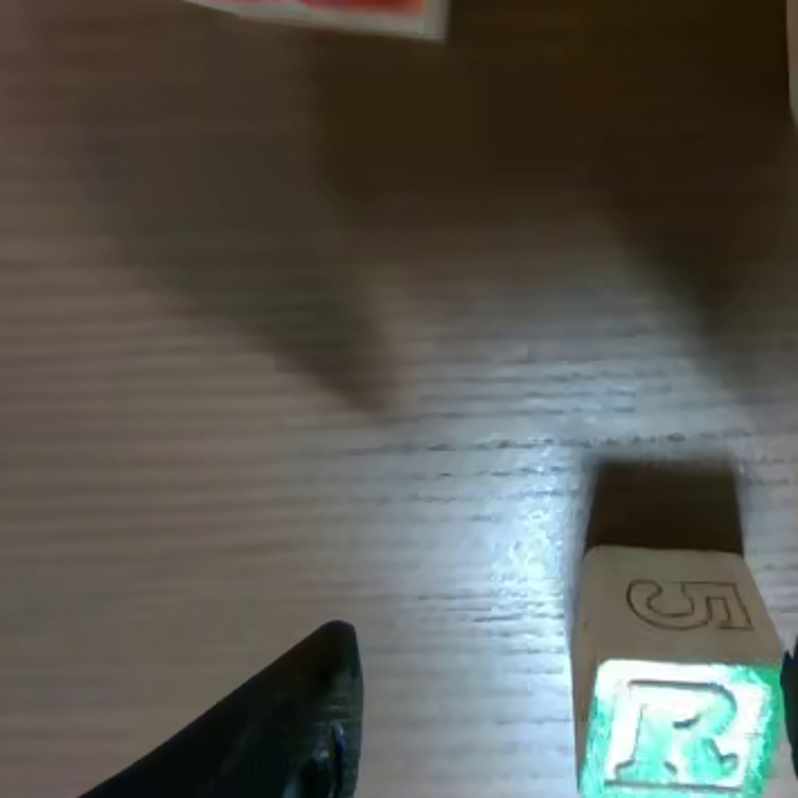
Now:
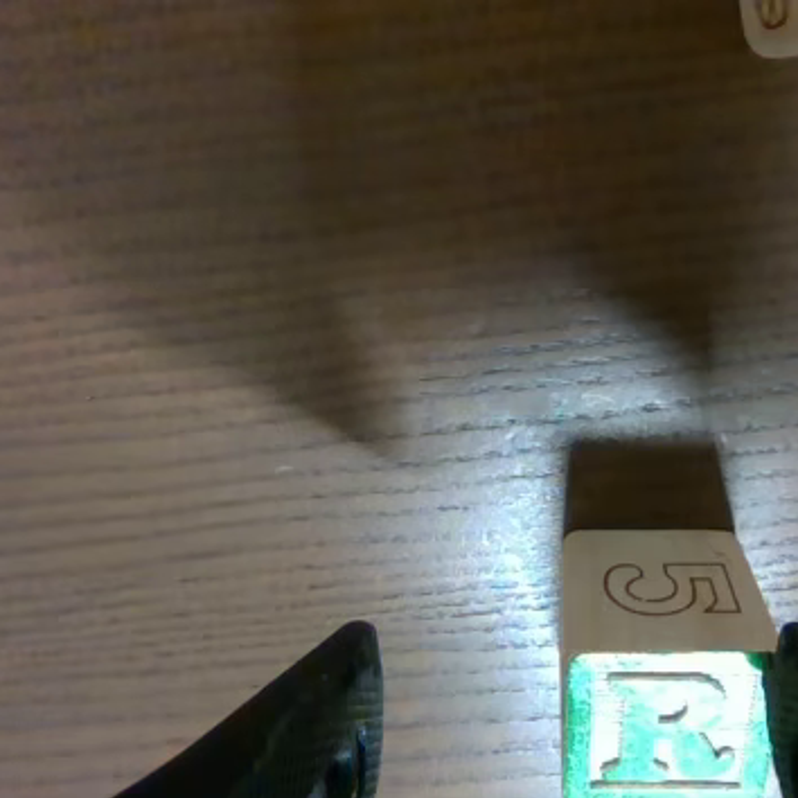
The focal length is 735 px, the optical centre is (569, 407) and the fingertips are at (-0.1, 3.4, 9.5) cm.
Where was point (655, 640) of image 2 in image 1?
[672, 651]
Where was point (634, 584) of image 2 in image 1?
[654, 599]
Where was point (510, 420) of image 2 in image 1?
[547, 440]
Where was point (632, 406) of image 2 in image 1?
[658, 434]
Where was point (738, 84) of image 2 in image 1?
[779, 151]
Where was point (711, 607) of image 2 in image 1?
[725, 624]
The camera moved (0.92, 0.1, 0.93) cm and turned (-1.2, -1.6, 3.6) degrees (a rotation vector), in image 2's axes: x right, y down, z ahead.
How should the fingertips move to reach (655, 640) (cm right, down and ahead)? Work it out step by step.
In image 1: (672, 651)
Lens distortion: small
Corrected for the turn = (672, 651) rotated by (1.2, 1.6, -3.6) degrees = (707, 628)
Disparity in x = 707 - 655 = 52 px
Pixels from centre = 707 - 569 = 138 px
Depth = (focal length · move right - pixels from centre · move ahead) / disparity = (735 · 0.92 - 138 · 0.93) / 52 = (676.2 - 128.34) / 52 = 547.86 / 52 = 10.5 cm
Right of the camera = (x - centre x) · depth / focal length = (655 - 569) · 10.5 / 735 = 1.2 cm
Down from the camera = (y - centre y) · depth / focal length = (640 - 407) · 10.5 / 735 = 3.3 cm
Offset = (right, down, depth) - fingertips = (1.2, 3.3, 10.5) - (-0.1, 3.4, 9.5) = (1.3, -0.1, 1.0) cm
Between the fingers? maybe
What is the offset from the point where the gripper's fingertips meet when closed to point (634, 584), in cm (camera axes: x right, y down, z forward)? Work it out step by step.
In image 1: (654, 599)
Lens distortion: small
Corrected for the turn = (654, 599) rotated by (1.2, 1.6, -3.6) degrees = (686, 577)
Disparity in x = 686 - 634 = 52 px
Pixels from centre = 686 - 569 = 117 px
Depth = (focal length · move right - pixels from centre · move ahead) / disparity = (735 · 0.92 - 117 · 0.93) / 52 = (676.2 - 108.81) / 52 = 567.39 / 52 = 10.9 cm
Right of the camera = (x - centre x) · depth / focal length = (634 - 569) · 10.9 / 735 = 1.0 cm
Down from the camera = (y - centre y) · depth / focal length = (584 - 407) · 10.9 / 735 = 2.6 cm
Offset = (right, down, depth) - fingertips = (1.0, 2.6, 10.9) - (-0.1, 3.4, 9.5) = (1.1, -0.8, 1.4) cm
Between the fingers? no
